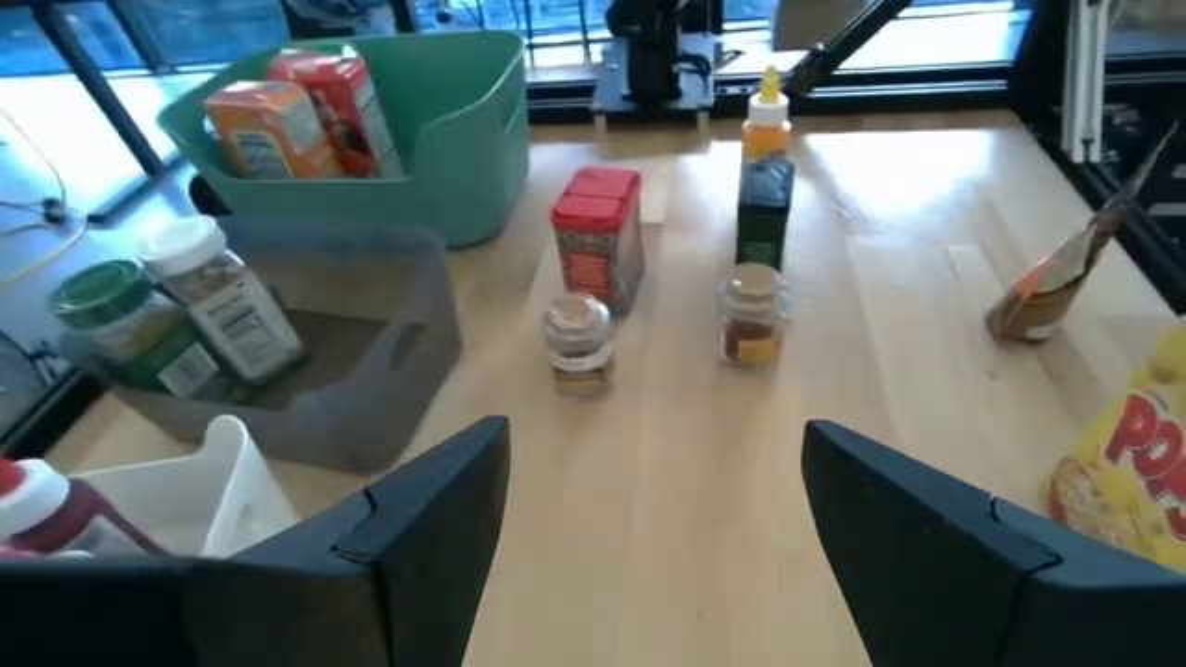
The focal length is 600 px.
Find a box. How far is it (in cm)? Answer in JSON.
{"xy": [262, 112], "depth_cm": 45.0}
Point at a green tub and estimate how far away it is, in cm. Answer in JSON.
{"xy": [451, 84], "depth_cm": 55.6}
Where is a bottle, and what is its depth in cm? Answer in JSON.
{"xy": [60, 517], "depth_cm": 24.6}
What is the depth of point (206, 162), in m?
0.480
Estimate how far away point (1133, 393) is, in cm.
23.7
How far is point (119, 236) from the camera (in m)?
2.253
